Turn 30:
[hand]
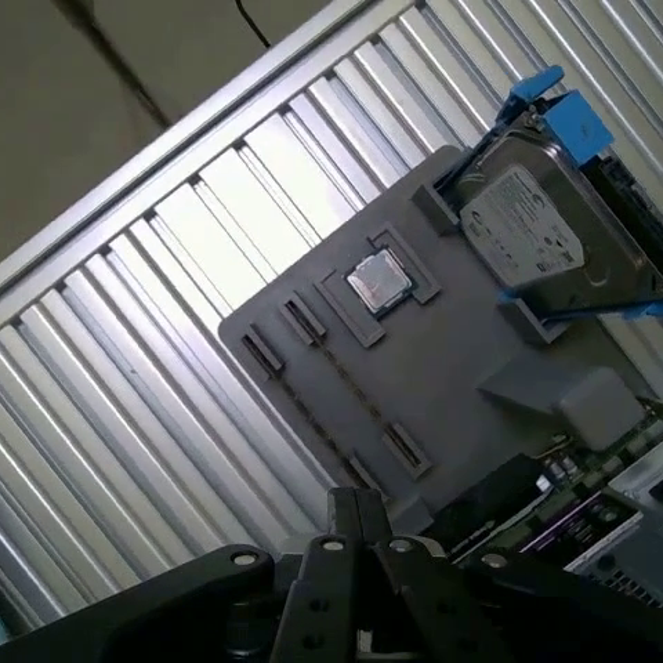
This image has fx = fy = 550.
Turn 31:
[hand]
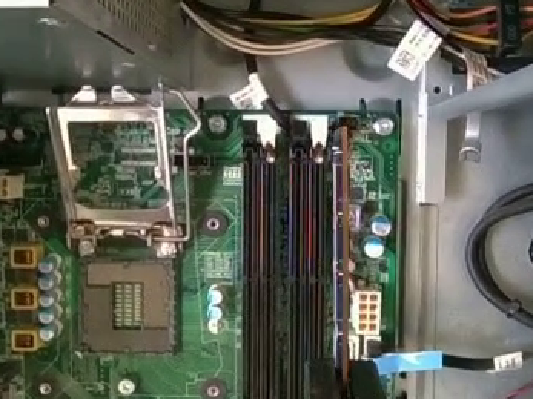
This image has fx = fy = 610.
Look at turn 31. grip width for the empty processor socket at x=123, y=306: 40 mm
